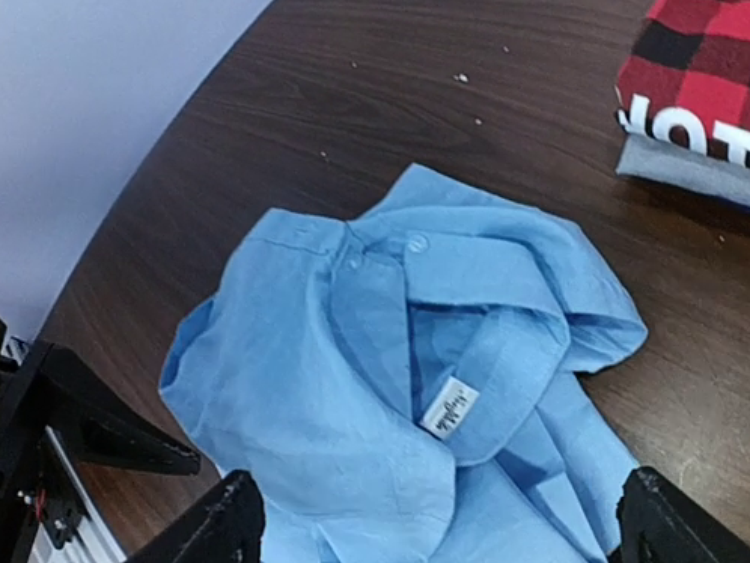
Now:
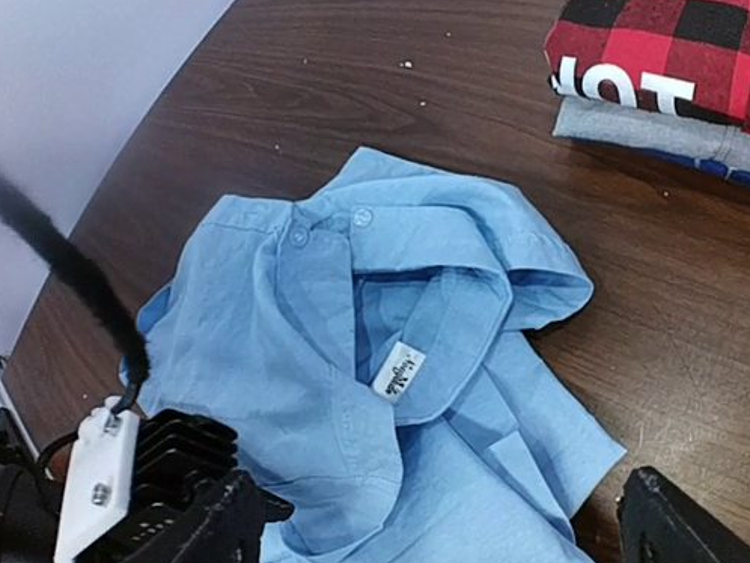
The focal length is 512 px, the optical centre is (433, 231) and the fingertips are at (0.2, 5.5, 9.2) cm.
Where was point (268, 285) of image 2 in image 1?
[322, 313]
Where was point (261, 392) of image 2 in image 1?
[313, 427]
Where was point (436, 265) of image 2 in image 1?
[494, 303]
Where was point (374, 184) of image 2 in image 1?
[431, 210]
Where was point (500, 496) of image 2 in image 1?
[545, 536]
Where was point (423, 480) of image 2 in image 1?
[468, 516]
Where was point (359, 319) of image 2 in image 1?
[411, 351]
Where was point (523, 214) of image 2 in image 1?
[585, 256]
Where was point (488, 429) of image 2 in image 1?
[534, 467]
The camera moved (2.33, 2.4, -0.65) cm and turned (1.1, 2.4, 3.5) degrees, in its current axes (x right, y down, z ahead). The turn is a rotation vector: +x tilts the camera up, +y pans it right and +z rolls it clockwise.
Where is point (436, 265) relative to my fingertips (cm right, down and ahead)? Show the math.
Same point in image 1: (494, 303)
Lens distortion: small
Corrected for the turn = (494, 303) rotated by (-1.1, -2.4, -3.5) degrees = (477, 310)
Shift in y = 310 - 265 = 45 px
Pixels from centre = 310 - 231 = 79 px
Depth = (focal length * move down - pixels from centre * move ahead) / shift = (512 * 2.4 - 79 * (-0.65)) / 45 = (1228.8 - (-51.35)) / 45 = 1280.15 / 45 = 28.4 cm
Right of the camera = (x - centre x) * depth / focal length = (436 - 433) * 28.4 / 512 = 0.2 cm
Down from the camera = (y - centre y) * depth / focal length = (265 - 231) * 28.4 / 512 = 1.9 cm
Offset = (right, down, depth) - fingertips = (0.2, 1.9, 28.4) - (0.2, 5.5, 9.2) = (0.0, -3.6, 19.2) cm
Is that point where the fingertips would close? no
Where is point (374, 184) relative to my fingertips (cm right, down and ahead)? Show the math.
Same point in image 1: (431, 210)
Lens distortion: small
Corrected for the turn = (431, 210) rotated by (-1.1, -2.4, -3.5) degrees = (409, 221)
Shift in y = 221 - 184 = 37 px
Pixels from centre = 221 - 231 = -10 px
Depth = (focal length * move down - pixels from centre * move ahead) / shift = (512 * 2.4 - (-10) * (-0.65)) / 37 = (1228.8 - 6.5) / 37 = 1222.3 / 37 = 33.0 cm
Right of the camera = (x - centre x) * depth / focal length = (374 - 433) * 33.0 / 512 = -3.8 cm
Down from the camera = (y - centre y) * depth / focal length = (184 - 231) * 33.0 / 512 = -3.0 cm
Offset = (right, down, depth) - fingertips = (-3.8, -3.0, 33.0) - (0.2, 5.5, 9.2) = (-4.0, -8.5, 23.8) cm
Is that point where the fingertips would close? no
